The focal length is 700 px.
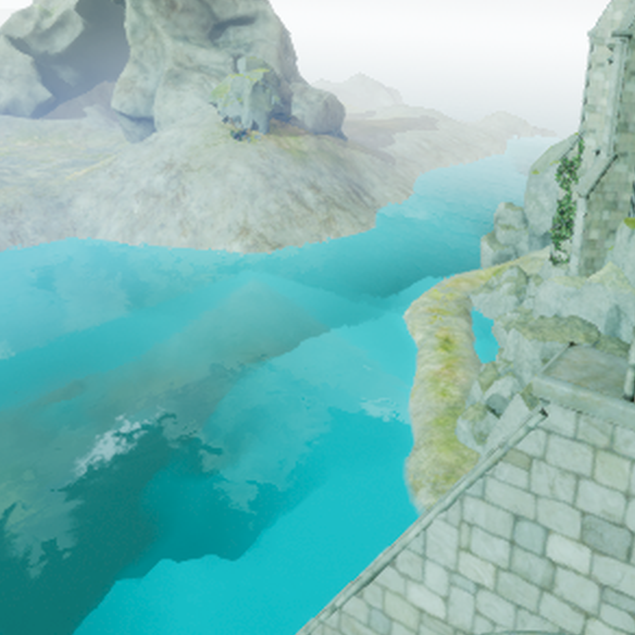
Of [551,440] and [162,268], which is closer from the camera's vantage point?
[551,440]

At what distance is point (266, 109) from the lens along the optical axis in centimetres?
5503

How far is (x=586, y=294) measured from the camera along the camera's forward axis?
26628mm

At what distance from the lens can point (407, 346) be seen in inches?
1416

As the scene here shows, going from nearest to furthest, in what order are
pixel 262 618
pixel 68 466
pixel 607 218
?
1. pixel 262 618
2. pixel 607 218
3. pixel 68 466

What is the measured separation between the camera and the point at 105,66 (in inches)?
3002

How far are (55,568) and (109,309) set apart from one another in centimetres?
1692

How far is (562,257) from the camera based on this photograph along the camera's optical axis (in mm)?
35950

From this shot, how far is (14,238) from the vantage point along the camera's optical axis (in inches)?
1898

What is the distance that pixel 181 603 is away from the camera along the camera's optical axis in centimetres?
2136

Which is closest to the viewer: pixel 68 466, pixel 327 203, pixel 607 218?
pixel 607 218

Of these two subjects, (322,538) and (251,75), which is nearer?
(322,538)

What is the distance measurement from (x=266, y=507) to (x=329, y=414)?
5.14 m

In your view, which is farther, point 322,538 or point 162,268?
point 162,268

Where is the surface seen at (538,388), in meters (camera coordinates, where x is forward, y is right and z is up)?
(5.71, 1.82, -0.55)

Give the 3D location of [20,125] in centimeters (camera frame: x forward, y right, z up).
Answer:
(6992, -2915, 1946)

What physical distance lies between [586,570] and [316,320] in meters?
40.0

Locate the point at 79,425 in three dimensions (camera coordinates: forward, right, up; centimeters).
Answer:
(3653, -1136, -485)

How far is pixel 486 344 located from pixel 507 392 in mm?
10607

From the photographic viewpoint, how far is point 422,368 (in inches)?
1272

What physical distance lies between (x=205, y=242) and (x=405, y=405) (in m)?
23.2

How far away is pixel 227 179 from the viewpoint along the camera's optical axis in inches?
1994

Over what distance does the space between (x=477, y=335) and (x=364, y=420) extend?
9469 mm
